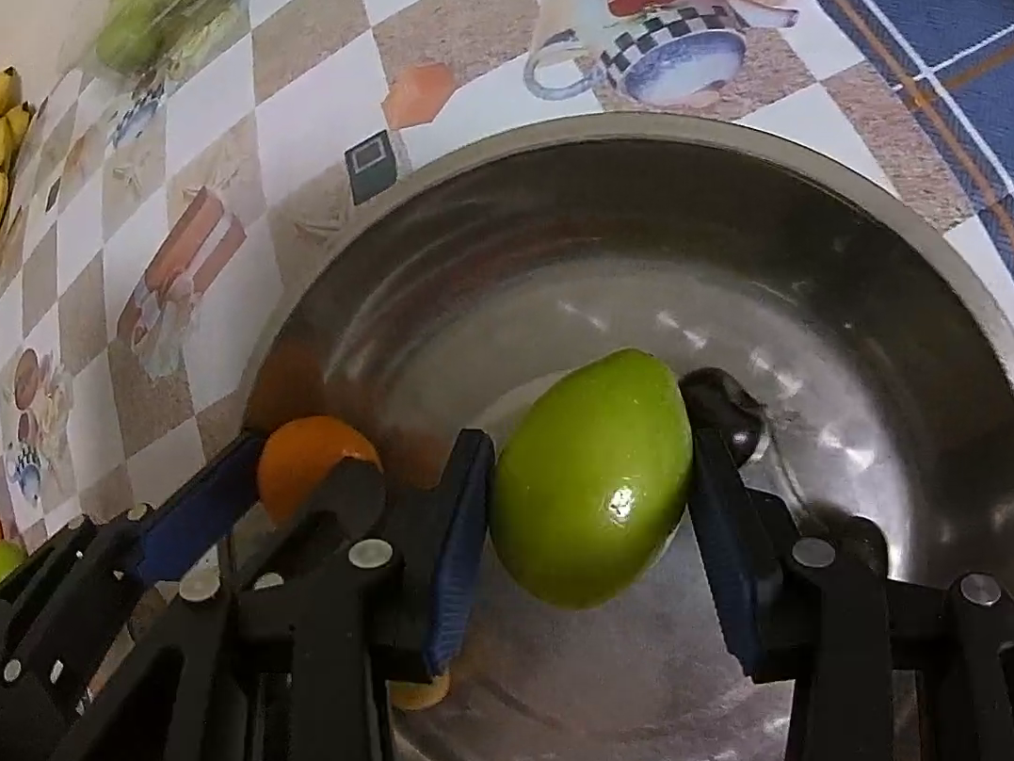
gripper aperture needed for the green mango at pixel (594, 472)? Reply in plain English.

Best guess: 1.4 inches.

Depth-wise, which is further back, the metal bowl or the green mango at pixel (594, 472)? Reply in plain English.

The metal bowl.

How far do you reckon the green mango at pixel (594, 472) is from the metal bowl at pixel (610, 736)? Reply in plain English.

roughly 4.2 inches

